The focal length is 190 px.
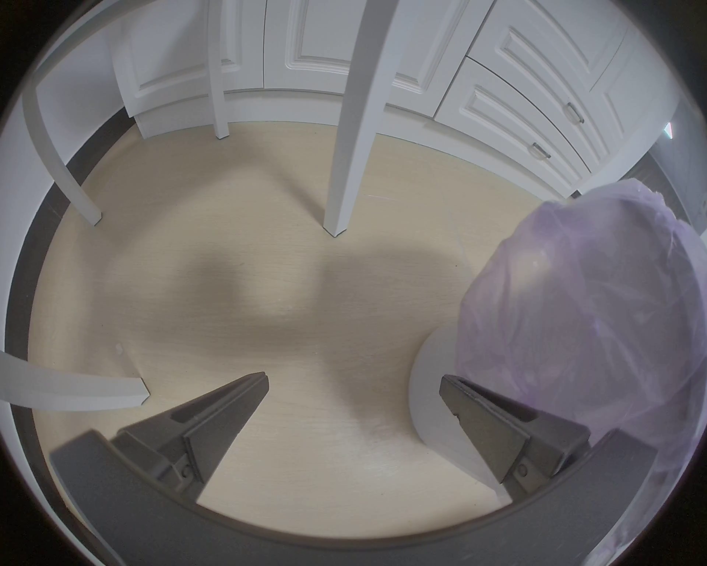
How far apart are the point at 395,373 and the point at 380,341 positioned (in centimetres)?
4.1

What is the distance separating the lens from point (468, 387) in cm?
7.1

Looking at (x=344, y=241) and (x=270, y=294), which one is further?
(x=344, y=241)

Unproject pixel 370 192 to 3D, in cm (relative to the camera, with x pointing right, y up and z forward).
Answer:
(3.0, 16.0, 31.4)

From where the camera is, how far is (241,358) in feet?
0.583

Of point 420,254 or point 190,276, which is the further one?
point 420,254

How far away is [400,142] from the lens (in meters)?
0.426

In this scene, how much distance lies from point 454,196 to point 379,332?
35.7 cm

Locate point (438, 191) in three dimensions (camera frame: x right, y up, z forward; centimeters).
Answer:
(18.3, 19.9, 36.5)

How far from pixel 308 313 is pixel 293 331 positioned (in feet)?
0.086

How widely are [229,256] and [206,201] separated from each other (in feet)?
0.404

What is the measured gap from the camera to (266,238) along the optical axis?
23.7cm

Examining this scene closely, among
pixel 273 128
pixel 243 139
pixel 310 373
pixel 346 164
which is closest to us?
pixel 346 164

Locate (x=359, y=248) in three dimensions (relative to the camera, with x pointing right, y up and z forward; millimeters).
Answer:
(9, 48, 261)

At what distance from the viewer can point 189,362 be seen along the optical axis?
0.526 feet

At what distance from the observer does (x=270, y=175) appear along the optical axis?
0.933 feet

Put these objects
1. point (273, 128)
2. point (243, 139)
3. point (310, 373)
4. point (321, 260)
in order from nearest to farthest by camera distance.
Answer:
point (310, 373), point (321, 260), point (243, 139), point (273, 128)

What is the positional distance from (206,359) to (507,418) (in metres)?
0.247

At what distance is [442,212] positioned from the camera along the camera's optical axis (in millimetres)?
339

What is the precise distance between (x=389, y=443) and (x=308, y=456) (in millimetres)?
89

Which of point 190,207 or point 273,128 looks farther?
point 273,128

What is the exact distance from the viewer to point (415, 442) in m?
0.177

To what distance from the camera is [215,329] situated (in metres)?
0.181
